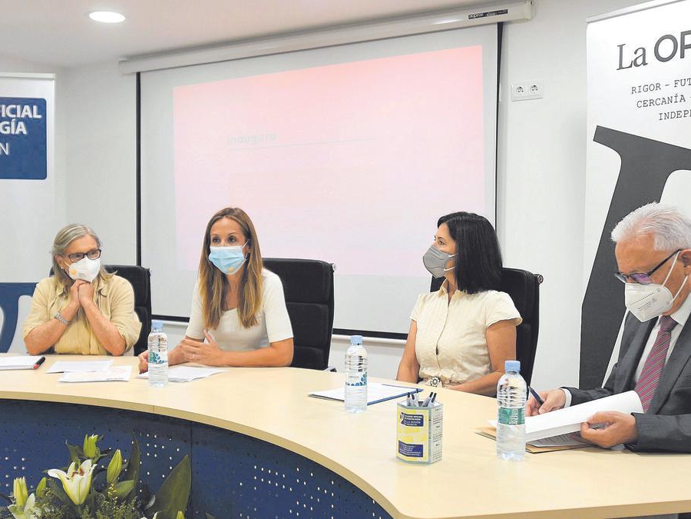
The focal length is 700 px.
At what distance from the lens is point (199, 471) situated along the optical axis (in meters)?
2.00

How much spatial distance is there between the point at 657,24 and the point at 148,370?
2585 millimetres

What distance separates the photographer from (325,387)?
2213 millimetres

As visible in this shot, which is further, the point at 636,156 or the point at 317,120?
the point at 317,120

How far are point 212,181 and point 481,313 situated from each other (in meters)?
3.02

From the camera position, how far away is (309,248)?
4684 mm

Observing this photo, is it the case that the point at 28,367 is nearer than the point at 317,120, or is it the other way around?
the point at 28,367

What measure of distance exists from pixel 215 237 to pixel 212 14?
2.10 m

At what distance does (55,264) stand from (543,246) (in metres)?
2.52

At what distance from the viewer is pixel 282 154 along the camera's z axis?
475 cm

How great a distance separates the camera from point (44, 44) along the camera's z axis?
4.95 meters

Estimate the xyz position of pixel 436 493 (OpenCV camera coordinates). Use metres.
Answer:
(0.17, 0.43, 1.28)

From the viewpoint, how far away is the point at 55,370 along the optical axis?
2.50m

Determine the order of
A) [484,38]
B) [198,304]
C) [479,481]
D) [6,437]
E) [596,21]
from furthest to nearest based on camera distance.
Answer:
[484,38] > [596,21] > [198,304] > [6,437] > [479,481]

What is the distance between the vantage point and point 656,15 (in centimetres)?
309

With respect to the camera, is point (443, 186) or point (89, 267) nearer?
point (89, 267)

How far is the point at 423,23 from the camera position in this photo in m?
4.10

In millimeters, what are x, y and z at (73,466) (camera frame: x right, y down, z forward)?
(-724, 550, 1863)

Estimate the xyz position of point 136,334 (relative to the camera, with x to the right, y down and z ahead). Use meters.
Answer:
(-0.87, 0.31, 2.92)

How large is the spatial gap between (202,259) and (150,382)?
603mm

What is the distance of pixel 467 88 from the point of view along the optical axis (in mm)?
4054

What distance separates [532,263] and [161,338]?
240 centimetres

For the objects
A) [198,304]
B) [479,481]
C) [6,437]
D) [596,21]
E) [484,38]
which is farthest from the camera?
[484,38]
